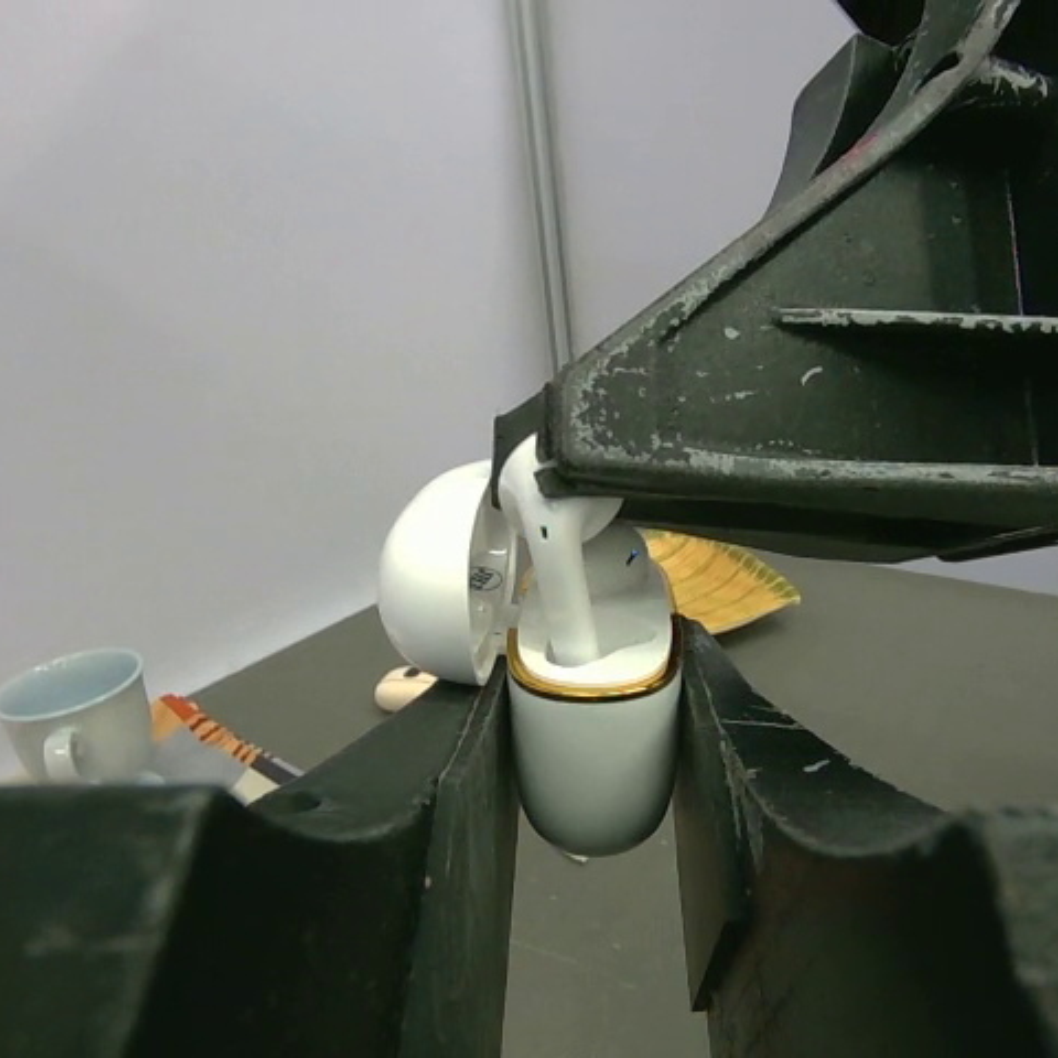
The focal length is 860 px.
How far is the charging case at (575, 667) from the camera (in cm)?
11.2
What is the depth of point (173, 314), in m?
0.689
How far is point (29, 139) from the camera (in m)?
0.595
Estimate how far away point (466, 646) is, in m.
0.106
